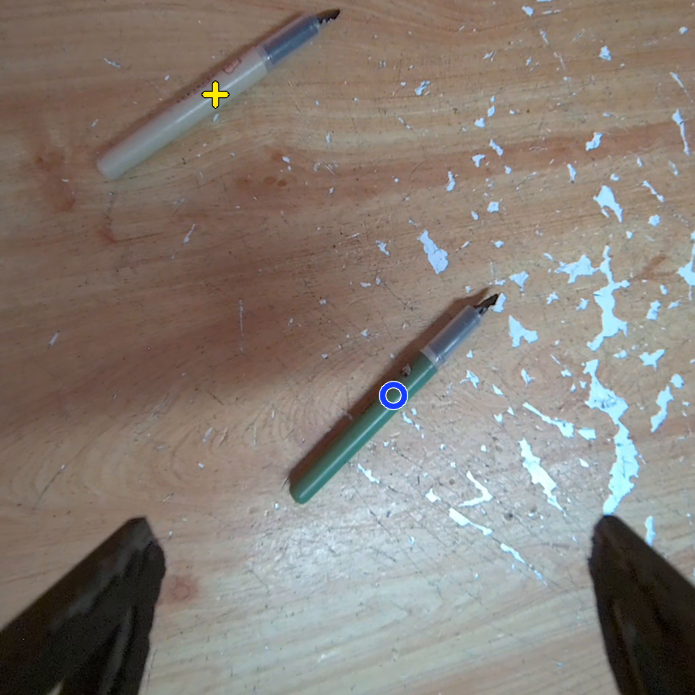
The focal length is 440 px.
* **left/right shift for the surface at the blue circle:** 0.012 m right.
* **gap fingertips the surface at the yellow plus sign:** 0.170 m.
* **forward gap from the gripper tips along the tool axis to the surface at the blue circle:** 0.092 m.
